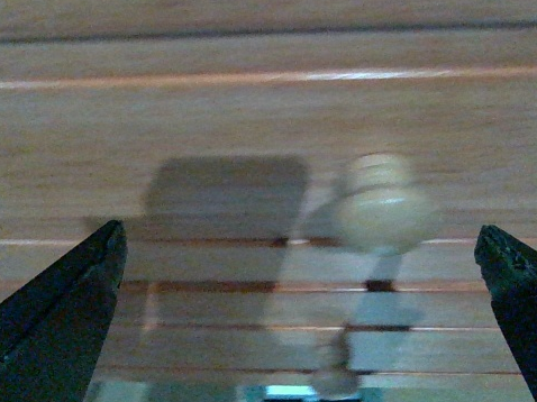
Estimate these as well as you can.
Prompt: Identify whether the round wooden knob at column 384, row 216 is left or right of the gripper in the image.
Response: right

